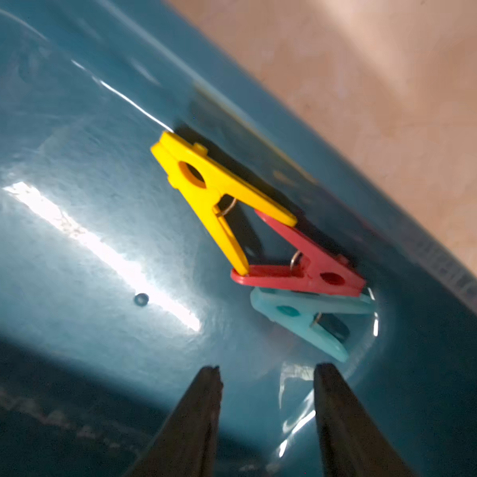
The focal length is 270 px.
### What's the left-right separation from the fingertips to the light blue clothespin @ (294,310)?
right 1.4 cm

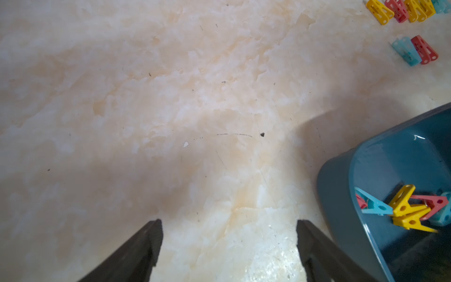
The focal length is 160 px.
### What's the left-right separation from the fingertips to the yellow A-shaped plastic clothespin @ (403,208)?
right 23.4 cm

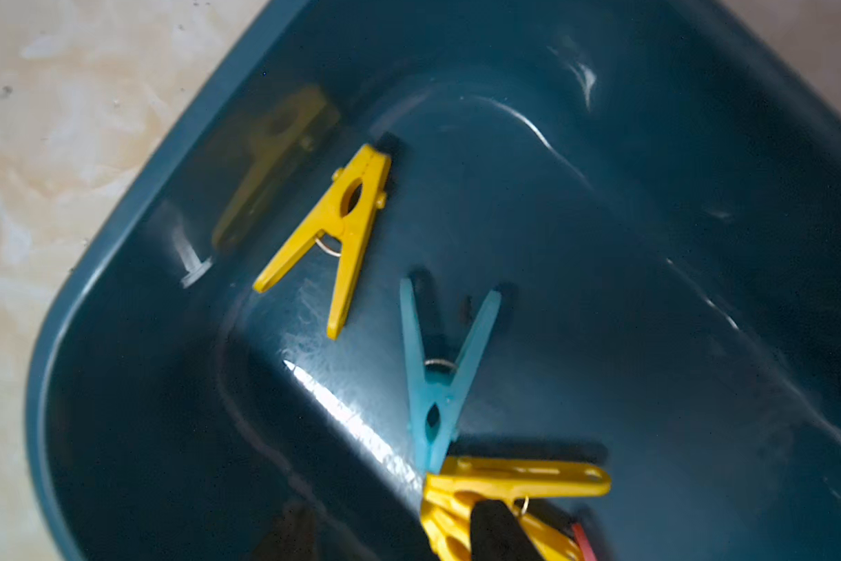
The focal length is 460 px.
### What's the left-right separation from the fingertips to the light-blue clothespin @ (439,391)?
right 1.6 cm

